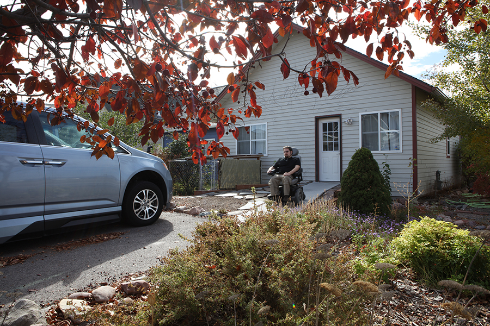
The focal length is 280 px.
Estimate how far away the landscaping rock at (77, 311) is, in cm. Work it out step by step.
Opposite edges: (59, 303), (82, 320)
True size: about 19.8 cm
Apparent size = sqrt((82 - 59)^2 + (320 - 303)^2) = 29 px
Depth = focal length * true size / apparent size = 280 * 19.8 / 29 = 191.2 cm
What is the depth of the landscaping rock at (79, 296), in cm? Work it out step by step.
Opposite edges: (68, 296), (91, 295)
True size: about 19.5 cm
Apparent size = sqrt((91 - 68)^2 + (296 - 295)^2) = 23 px
Depth = focal length * true size / apparent size = 280 * 19.5 / 23 = 237.4 cm
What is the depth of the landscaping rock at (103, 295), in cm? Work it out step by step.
Opposite edges: (91, 293), (115, 293)
True size: about 19.4 cm
Apparent size = 115 - 91 = 24 px
Depth = focal length * true size / apparent size = 280 * 19.4 / 24 = 226.3 cm
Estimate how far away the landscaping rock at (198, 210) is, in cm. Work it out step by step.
Opposite edges: (189, 214), (202, 207)
True size: about 30.5 cm
Apparent size = sqrt((202 - 189)^2 + (214 - 207)^2) = 15 px
Depth = focal length * true size / apparent size = 280 * 30.5 / 15 = 569.3 cm
